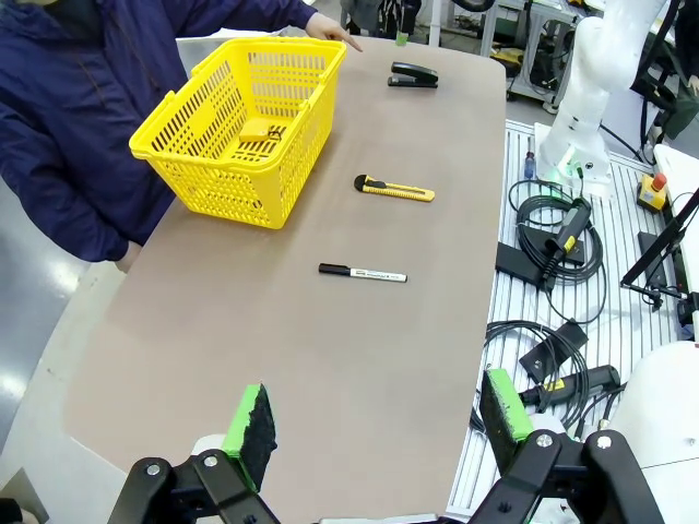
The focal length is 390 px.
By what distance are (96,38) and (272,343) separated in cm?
62.5

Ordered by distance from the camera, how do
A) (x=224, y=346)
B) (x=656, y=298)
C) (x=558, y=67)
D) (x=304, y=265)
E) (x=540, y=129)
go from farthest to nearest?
1. (x=558, y=67)
2. (x=540, y=129)
3. (x=656, y=298)
4. (x=304, y=265)
5. (x=224, y=346)

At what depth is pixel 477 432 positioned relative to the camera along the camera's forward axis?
2.094 ft

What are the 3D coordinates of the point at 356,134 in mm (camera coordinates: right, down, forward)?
(4, -302, 771)

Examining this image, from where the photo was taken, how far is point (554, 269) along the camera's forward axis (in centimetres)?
76.1

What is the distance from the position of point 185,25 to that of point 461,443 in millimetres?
973

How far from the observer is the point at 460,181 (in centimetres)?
70.8

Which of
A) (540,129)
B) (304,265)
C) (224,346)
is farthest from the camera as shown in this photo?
(540,129)

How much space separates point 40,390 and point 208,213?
4.993 ft

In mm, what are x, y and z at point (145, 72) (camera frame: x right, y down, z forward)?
(-415, -417, 633)

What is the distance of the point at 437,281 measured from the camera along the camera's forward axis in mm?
606

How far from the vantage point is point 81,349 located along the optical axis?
4.804 feet

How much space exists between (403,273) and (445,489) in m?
0.33

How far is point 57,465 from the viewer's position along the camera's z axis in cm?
120.7

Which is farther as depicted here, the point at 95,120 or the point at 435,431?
the point at 95,120

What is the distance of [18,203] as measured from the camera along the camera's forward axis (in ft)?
6.36

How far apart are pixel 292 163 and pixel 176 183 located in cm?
19.1

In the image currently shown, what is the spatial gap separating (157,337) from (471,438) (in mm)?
549

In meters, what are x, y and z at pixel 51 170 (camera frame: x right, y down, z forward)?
(-0.546, -0.200, 0.545)

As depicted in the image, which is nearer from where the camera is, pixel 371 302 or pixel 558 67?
pixel 371 302

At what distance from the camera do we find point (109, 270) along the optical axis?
1651mm

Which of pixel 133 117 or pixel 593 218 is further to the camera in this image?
pixel 593 218

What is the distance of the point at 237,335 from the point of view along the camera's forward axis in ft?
1.85
